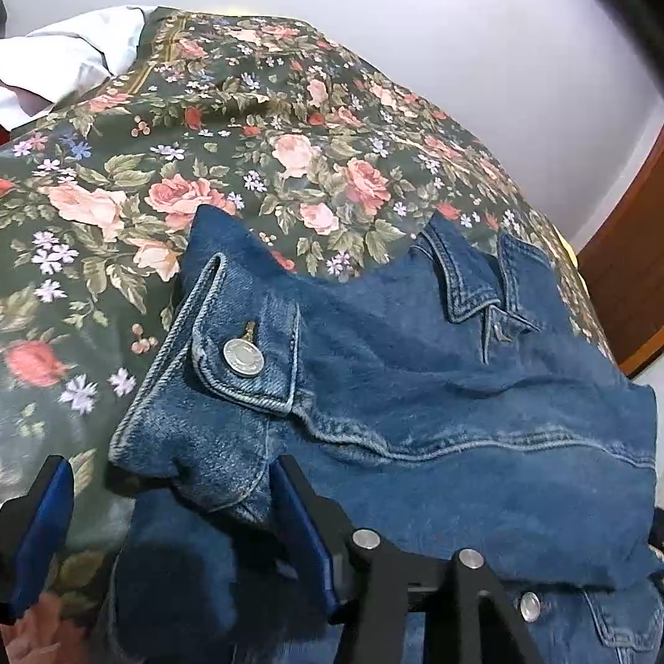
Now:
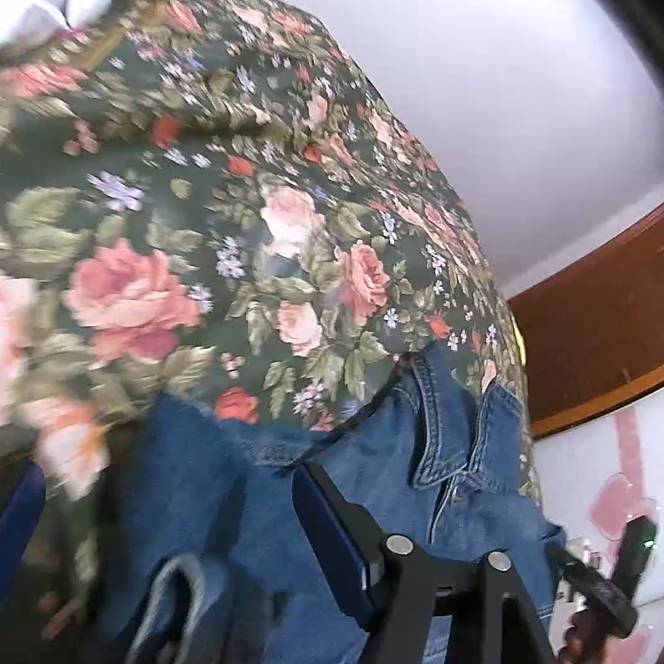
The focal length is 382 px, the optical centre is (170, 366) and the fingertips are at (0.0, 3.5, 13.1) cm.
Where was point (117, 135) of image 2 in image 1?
[160, 123]
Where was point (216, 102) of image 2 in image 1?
[224, 95]
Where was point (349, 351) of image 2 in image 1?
[366, 231]
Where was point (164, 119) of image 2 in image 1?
[189, 109]
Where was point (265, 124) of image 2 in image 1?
[266, 103]
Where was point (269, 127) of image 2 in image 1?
[271, 105]
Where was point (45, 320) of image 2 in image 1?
[135, 209]
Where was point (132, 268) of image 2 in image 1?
[185, 187]
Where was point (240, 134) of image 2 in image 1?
[251, 114]
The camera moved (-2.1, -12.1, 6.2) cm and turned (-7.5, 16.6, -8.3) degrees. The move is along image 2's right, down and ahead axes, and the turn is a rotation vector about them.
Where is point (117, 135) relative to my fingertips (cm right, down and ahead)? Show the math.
Match in image 1: (160, 123)
Lens distortion: too large to triangulate
Depth by eye ≈ 17.7 cm
Right of the camera ≈ -2.9 cm
Down from the camera ≈ -12.4 cm
From the fingertips = (right, down, depth) - fingertips = (-2.9, -12.4, 17.7) - (0.0, 3.5, 13.1) = (-2.9, -15.9, 4.6) cm
Is that point where the fingertips would close? no
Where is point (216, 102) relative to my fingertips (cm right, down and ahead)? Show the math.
Match in image 1: (224, 95)
Lens distortion: too large to triangulate
Depth by eye ≈ 21.2 cm
Right of the camera ≈ 3.1 cm
Down from the camera ≈ -17.8 cm
From the fingertips = (right, down, depth) - fingertips = (3.1, -17.8, 21.2) - (0.0, 3.5, 13.1) = (3.1, -21.3, 8.1) cm
Is that point where the fingertips would close? no
